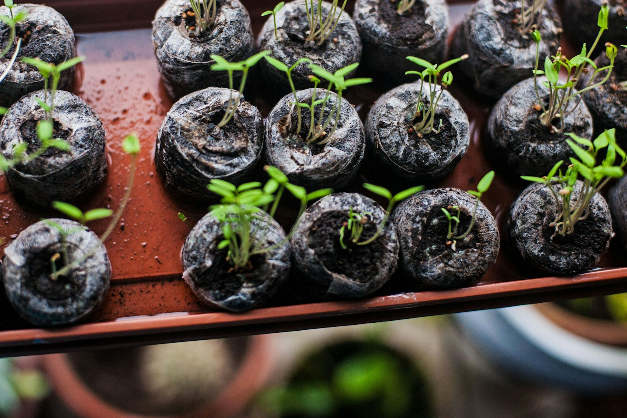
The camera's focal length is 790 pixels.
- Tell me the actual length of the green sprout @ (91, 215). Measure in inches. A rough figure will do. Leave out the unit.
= 2
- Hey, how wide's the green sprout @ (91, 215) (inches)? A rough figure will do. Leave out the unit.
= 1
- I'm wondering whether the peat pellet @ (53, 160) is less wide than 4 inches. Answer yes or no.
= yes
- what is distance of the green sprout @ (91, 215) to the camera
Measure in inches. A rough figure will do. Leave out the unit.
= 10
